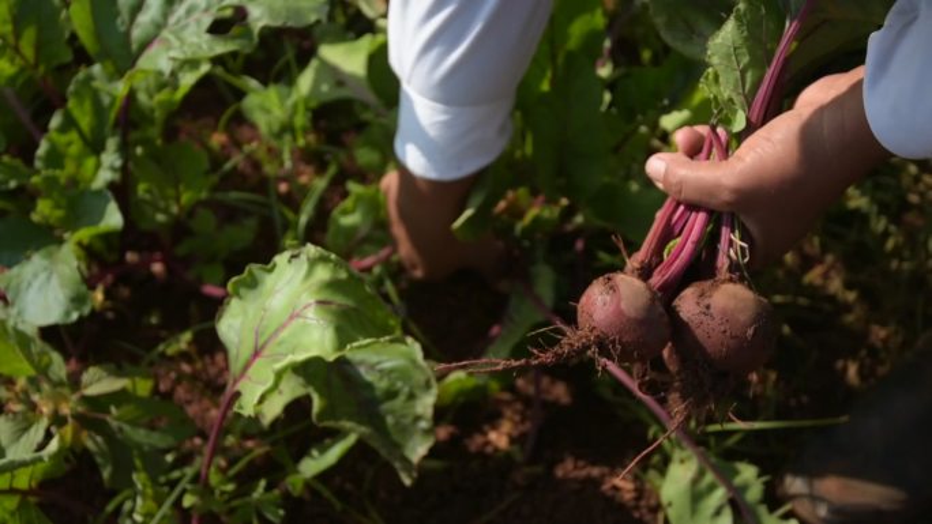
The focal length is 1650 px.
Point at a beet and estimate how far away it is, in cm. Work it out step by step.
Position in the image: (725, 325)
Edges: (673, 301), (773, 349)
Span in the image = sqrt((773 - 673)^2 + (349 - 301)^2) = 111 px
Real span ≈ 8.3 cm
Distance from the camera = focal length * real span / span in the image = 1650 * 8.3 / 111 = 123.4 cm
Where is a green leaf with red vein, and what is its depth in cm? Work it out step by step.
Position in the image: (294, 319)
Edges: (228, 354), (364, 282)
Span in the image = sqrt((364 - 228)^2 + (354 - 282)^2) = 154 px
Real span ≈ 12.6 cm
Distance from the camera = focal length * real span / span in the image = 1650 * 12.6 / 154 = 135.0 cm
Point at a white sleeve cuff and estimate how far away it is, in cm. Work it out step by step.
Position in the image: (450, 135)
Edges: (395, 138), (510, 134)
Span in the image = sqrt((510 - 395)^2 + (138 - 134)^2) = 115 px
Real span ≈ 9.4 cm
Distance from the camera = focal length * real span / span in the image = 1650 * 9.4 / 115 = 134.9 cm
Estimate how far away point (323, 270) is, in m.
1.349
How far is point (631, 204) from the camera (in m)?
1.495
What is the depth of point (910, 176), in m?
1.718
